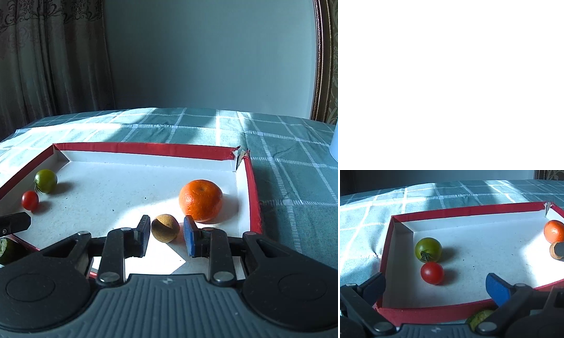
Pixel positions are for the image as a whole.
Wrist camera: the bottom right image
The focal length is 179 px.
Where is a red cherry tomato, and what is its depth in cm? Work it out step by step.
Position in the image: (432, 273)
Endpoints: (420, 270), (444, 276)
Size in the image = √((444 − 420)² + (276 − 270)²) = 25 px
True size ≈ 2.7 cm
Distance = focal length × true size / size in the image = 179 × 2.7 / 25 = 19.3 cm
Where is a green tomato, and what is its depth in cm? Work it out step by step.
Position in the image: (428, 249)
Endpoints: (414, 250), (441, 248)
Size in the image = √((441 − 414)² + (250 − 248)²) = 27 px
True size ≈ 3.4 cm
Distance = focal length × true size / size in the image = 179 × 3.4 / 27 = 22.5 cm
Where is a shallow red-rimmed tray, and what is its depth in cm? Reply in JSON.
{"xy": [464, 211], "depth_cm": 30.6}
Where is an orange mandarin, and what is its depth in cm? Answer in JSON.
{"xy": [555, 231], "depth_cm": 23.6}
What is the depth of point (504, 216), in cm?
31.5
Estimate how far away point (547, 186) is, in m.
0.549
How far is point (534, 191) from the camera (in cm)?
49.5
